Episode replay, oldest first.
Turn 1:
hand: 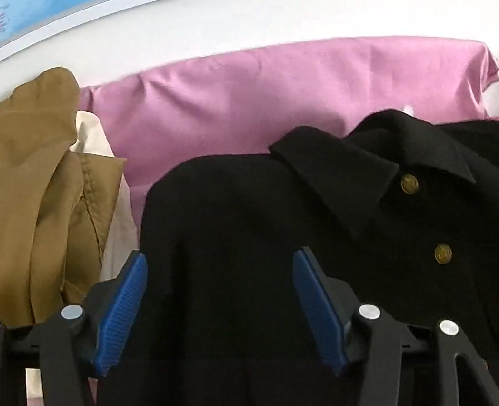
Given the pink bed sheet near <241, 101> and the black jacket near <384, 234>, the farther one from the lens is the pink bed sheet.
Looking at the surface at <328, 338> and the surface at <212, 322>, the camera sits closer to the surface at <328, 338>.
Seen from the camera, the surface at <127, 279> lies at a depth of 9.6 centimeters.
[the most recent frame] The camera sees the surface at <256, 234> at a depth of 19.3 centimeters.
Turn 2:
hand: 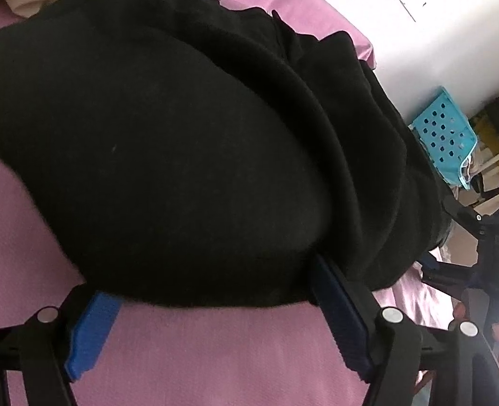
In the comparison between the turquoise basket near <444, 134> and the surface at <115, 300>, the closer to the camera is the surface at <115, 300>.
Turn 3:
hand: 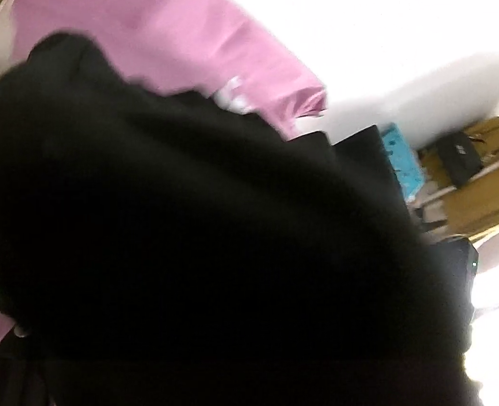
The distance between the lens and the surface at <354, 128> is 84.3 centimeters.
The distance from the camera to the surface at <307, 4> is 39.6 centimeters.
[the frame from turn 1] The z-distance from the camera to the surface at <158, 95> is 25.3 centimeters.
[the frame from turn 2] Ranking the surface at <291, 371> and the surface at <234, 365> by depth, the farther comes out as the surface at <291, 371>.
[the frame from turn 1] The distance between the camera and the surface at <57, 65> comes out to 20.8 centimeters.
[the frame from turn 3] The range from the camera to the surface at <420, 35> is 49.3 centimeters.
